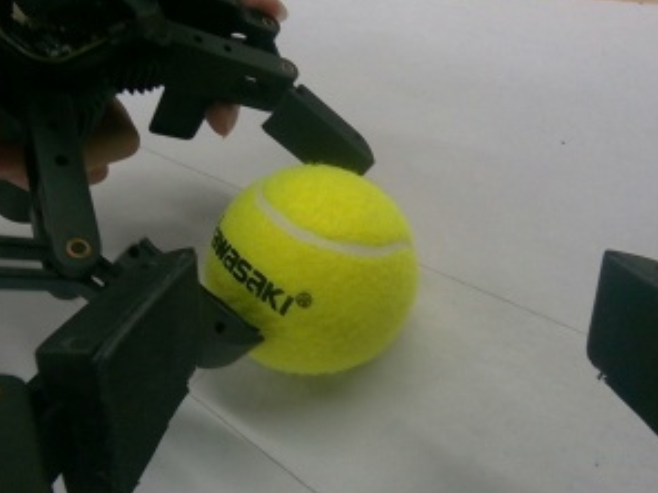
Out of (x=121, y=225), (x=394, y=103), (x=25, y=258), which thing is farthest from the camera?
(x=394, y=103)

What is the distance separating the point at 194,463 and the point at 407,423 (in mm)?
69

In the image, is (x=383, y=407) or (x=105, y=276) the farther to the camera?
(x=383, y=407)

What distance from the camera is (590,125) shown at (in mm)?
248

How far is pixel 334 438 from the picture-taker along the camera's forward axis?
15.3cm

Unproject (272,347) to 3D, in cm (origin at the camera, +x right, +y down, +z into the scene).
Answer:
(-1.6, 2.8, 13.6)

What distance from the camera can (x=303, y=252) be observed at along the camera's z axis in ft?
0.42

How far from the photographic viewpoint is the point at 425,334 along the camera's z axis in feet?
0.57

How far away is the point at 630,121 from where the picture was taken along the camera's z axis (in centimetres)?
24.6

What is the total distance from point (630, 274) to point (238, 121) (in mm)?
259

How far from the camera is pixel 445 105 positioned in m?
0.28

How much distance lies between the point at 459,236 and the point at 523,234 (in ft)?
0.09

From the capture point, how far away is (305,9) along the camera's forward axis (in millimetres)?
422

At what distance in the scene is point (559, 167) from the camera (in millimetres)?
228

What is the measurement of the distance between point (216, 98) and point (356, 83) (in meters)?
0.16

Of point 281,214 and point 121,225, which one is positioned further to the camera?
point 121,225

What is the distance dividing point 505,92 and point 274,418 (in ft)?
0.75

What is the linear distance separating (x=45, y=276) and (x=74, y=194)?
0.070ft

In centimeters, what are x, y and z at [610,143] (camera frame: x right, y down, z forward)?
(14.1, -5.2, 23.5)

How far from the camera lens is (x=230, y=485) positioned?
14.8 cm

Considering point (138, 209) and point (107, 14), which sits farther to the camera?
point (138, 209)

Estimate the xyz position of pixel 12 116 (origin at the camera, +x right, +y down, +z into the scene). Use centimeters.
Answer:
(-8.5, -3.5, 13.2)

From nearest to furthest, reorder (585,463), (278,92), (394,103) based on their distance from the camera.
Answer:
(585,463)
(278,92)
(394,103)
